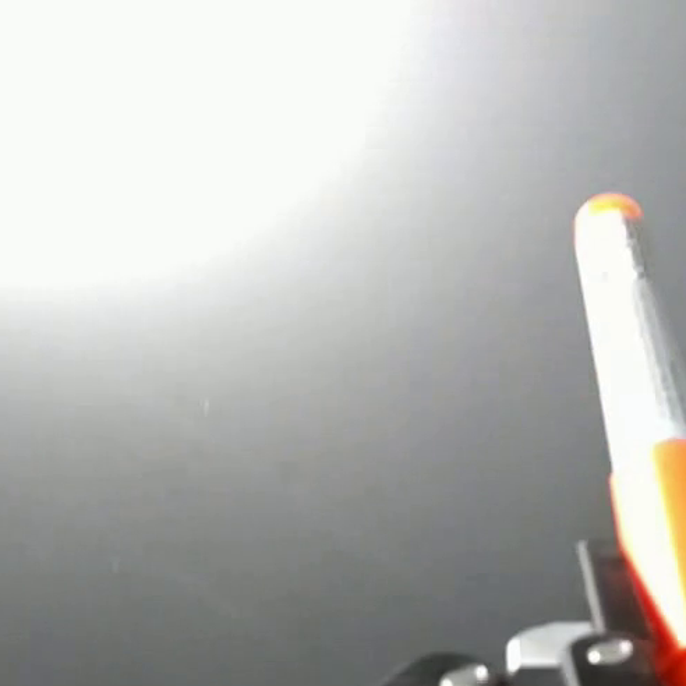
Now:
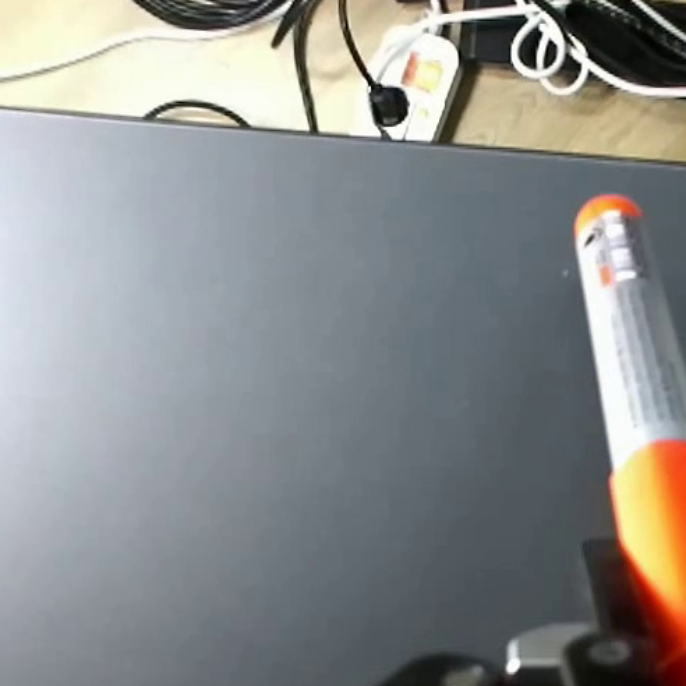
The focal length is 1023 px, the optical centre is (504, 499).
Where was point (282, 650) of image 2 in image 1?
[421, 279]
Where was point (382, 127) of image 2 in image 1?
hidden
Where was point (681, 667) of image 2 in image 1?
moved
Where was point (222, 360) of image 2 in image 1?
[453, 48]
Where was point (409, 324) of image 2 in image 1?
[594, 54]
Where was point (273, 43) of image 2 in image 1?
out of view
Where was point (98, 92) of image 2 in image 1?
out of view
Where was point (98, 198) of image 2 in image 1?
out of view
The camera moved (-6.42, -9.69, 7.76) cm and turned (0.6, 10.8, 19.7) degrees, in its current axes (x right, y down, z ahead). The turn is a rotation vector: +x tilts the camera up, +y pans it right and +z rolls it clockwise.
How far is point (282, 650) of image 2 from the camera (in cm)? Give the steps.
In image 1: (421, 279)
Lens distortion: small
Without the rotation = (421, 279) rotated by (-0.6, -10.8, -19.7) degrees = (154, 357)
Disparity in y = 357 - 650 = -293 px
Pixels from centre = 357 - 499 = -142 px
Depth = (focal length · move down - pixels from centre · move ahead) / disparity = (1023 · (-9.69) - (-142) · 7.76) / (-293) = (-9912.87 - (-1101.92)) / (-293) = -8810.95 / (-293) = 30.1 cm
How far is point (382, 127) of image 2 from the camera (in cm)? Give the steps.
In image 1: hidden, so can't triangulate
Depth by eye ≈ 101.2 cm
